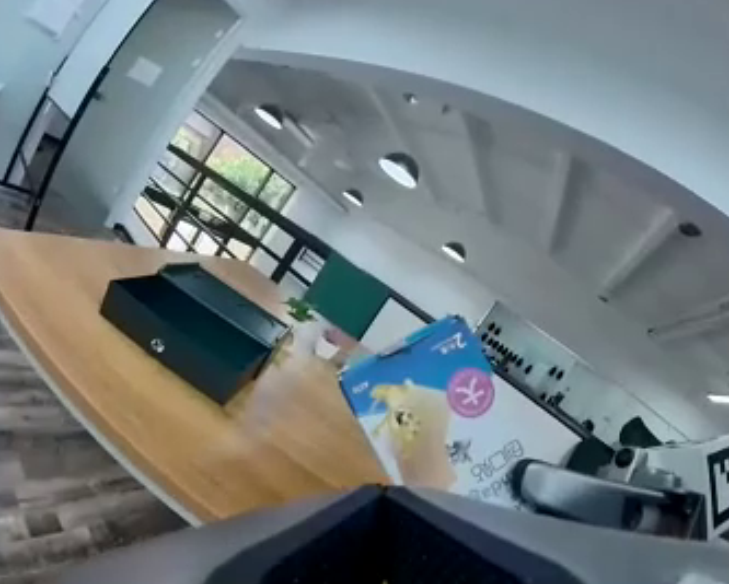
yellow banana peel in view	NO
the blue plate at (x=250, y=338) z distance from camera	not in view
